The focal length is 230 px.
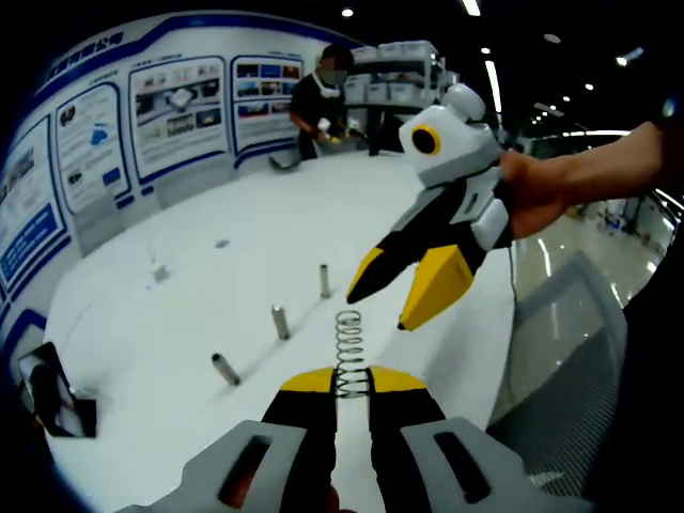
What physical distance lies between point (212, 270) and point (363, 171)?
0.87 m

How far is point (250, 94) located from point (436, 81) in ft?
7.44

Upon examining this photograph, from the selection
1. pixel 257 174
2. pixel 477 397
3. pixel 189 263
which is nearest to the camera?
pixel 477 397

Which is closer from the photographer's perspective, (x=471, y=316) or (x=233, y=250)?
(x=471, y=316)

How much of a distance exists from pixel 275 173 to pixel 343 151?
73.6 centimetres

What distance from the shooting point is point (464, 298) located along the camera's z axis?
33.9 centimetres

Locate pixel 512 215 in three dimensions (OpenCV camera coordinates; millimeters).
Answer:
(149, -42, 160)

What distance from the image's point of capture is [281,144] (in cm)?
229.1

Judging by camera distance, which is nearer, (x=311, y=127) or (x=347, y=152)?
(x=311, y=127)

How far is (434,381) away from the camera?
0.748ft

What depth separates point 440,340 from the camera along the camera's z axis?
27.6cm

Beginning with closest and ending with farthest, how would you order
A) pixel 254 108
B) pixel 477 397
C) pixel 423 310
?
pixel 423 310 → pixel 477 397 → pixel 254 108

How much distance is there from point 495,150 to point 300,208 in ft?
1.85

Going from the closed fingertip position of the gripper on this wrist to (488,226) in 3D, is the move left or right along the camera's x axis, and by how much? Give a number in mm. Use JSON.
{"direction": "right", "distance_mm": 81}

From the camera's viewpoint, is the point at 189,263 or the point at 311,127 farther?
the point at 311,127

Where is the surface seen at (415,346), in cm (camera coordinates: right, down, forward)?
(9.0, 11.0, 27.1)

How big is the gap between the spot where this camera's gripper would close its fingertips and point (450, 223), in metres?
0.10

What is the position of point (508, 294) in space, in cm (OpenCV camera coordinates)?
(30.2, 6.0, 34.1)

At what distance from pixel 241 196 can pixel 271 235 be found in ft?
1.28

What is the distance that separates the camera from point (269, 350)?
26.6cm

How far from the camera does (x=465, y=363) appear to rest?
0.24m

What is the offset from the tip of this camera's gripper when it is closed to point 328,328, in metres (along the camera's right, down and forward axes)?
(-0.027, 0.032, 0.183)

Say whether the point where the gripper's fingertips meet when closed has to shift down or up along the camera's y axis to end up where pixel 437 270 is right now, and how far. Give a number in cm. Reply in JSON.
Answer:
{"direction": "up", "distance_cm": 5.4}

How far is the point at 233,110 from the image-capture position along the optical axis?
1.64 metres

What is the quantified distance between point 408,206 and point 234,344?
59.1 centimetres

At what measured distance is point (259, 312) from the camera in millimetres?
318

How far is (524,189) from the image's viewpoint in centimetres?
13.8
